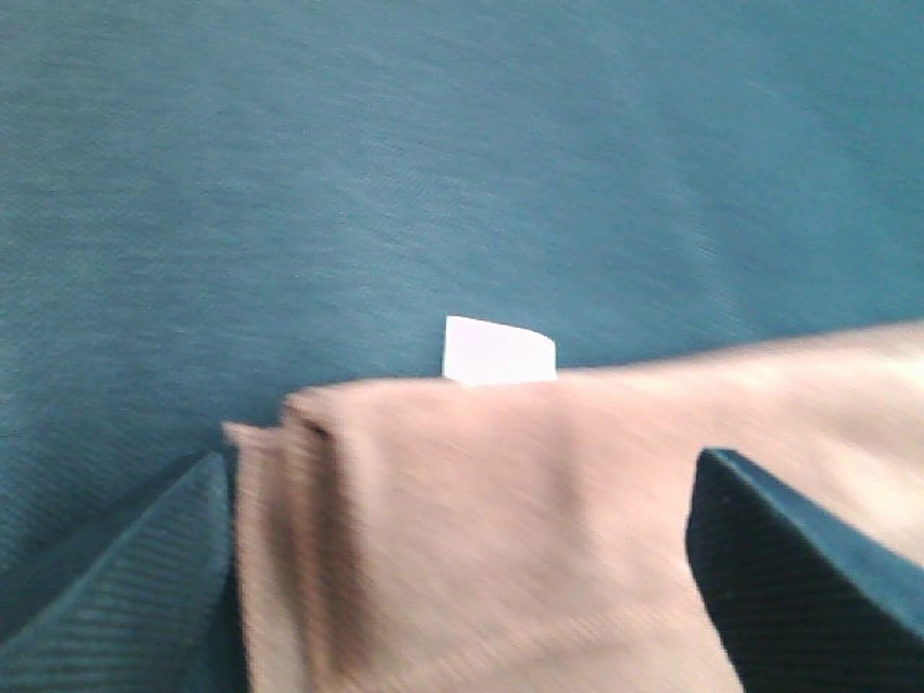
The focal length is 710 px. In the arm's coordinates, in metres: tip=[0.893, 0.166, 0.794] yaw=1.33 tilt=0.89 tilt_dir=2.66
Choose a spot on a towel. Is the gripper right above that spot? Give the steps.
Towel: at (443, 534)
Where the gripper would land: (392, 550)
Error right in the picture: about 0.012 m
Error up in the picture: about 0.005 m
Picture right, in the arm's axes = (cos(yaw), sin(yaw)) = (cos(1.33), sin(1.33)) = (0.238, 0.971)
Picture up, in the arm's axes = (-sin(yaw), cos(yaw)) = (-0.971, 0.238)
Move = error right * picture right + error up * picture up = 0.012 * (0.238, 0.971) + 0.005 * (-0.971, 0.238) = (-0.002, 0.013) m
Target = tip + move = (0.893, 0.166) + (-0.002, 0.013) = (0.891, 0.179) m
Length of the move = sqrt((-0.002)^2 + 0.013^2) = 0.013 m
Lined up (within 0.02 m)? 0.013 < 0.02, so yes
